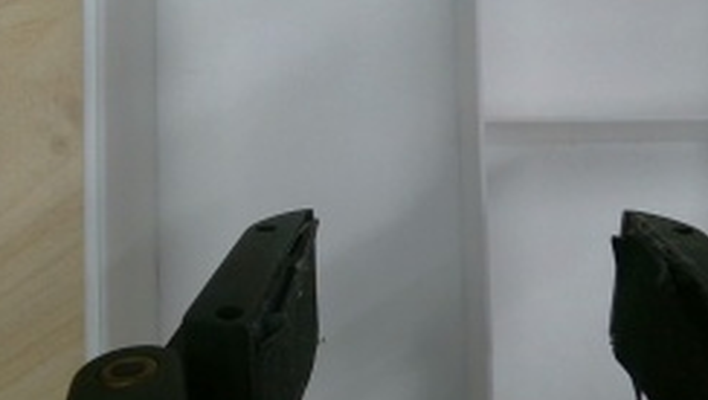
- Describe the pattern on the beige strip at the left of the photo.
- It has a pale wood-grain pattern.
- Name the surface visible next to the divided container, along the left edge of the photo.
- A light wood-look surface
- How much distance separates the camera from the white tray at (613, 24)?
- 15.4 cm
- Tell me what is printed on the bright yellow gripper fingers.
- The gripper fingers are black, not bright yellow, and no print is visible on them.
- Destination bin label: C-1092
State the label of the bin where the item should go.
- The item should go in the bin labelled C-1092.
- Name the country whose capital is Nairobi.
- Kenya
